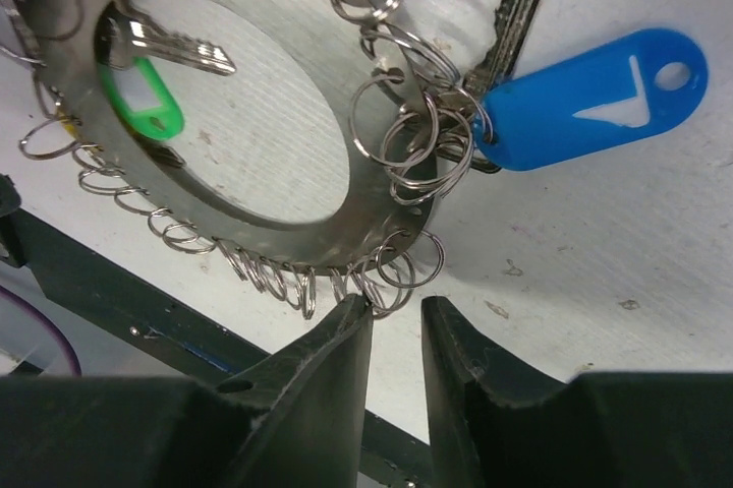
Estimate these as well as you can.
[request] If the gripper's lateral error is its position minus the blue-tagged key seen at <597, 96>'s, with leftward positive in the camera view, is that error positive or negative?
Options: positive | negative
[reply] positive
[request] If a sheet slid horizontally across the camera's lens and covered the blue-tagged key seen at <597, 96> before the green tag seen at <143, 96>, which side did it come in from, left or right?
Options: left | right
[reply] right
[request] Suppose a sound pulse were emitted from the camera. Which would it hit sooner, the green tag seen at <143, 96> or the blue-tagged key seen at <597, 96>?
Options: the blue-tagged key | the green tag
[reply] the blue-tagged key
[request] With one ping from a sonar on the camera, would it pick up the echo off the blue-tagged key seen at <597, 96> after the one off the green tag seen at <143, 96>?
Options: no | yes
[reply] no
